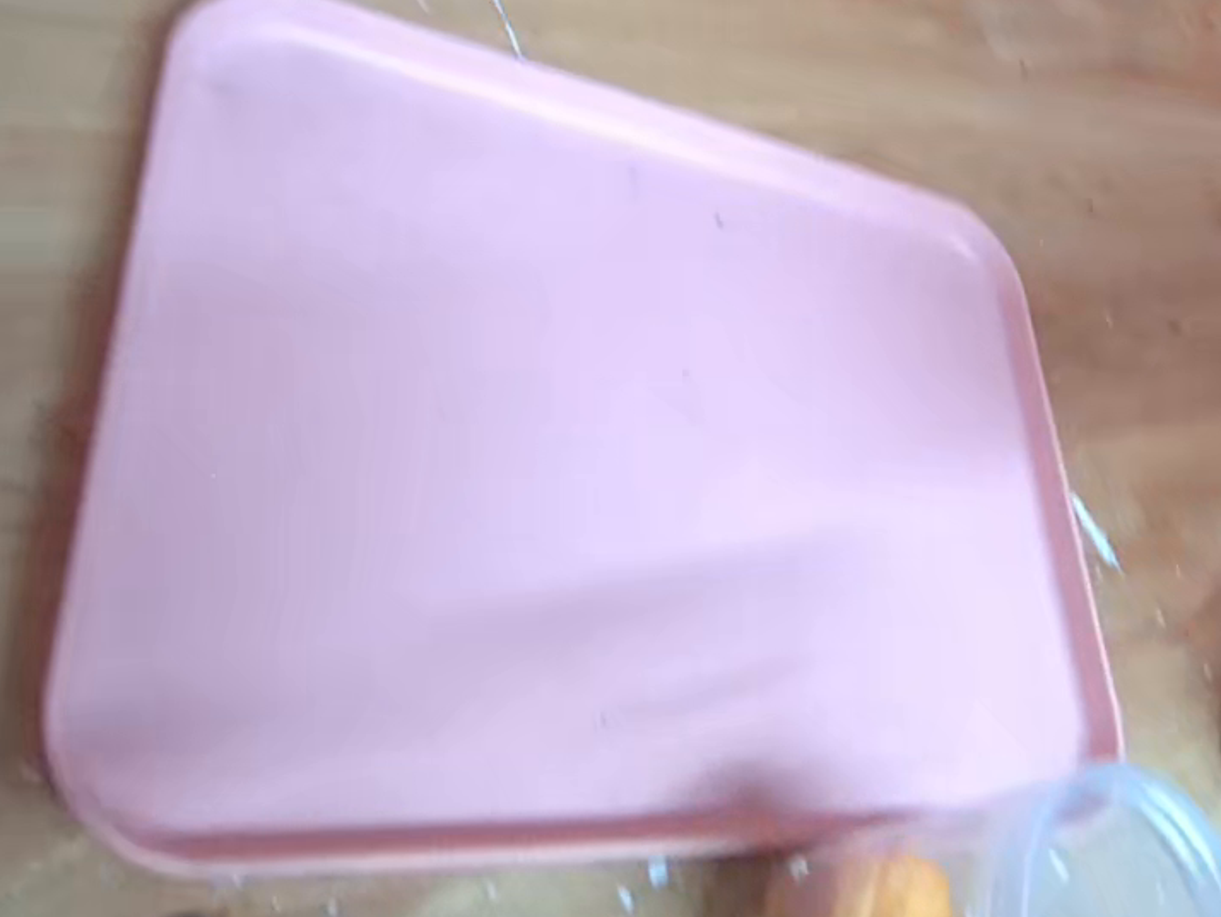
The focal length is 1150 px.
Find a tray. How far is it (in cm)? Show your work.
Position in the image: (580, 538)
Edge pixels: (562, 73), (586, 856)
Size in pixels = √((586 − 562)² + (856 − 73)²) = 783 px
Actual size ≈ 22.3 cm
Distance = focal length × actual size / size in pixels = 1150 × 22.3 / 783 = 32.8 cm
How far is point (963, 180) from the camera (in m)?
0.498
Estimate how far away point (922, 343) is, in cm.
43.1
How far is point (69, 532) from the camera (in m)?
0.252
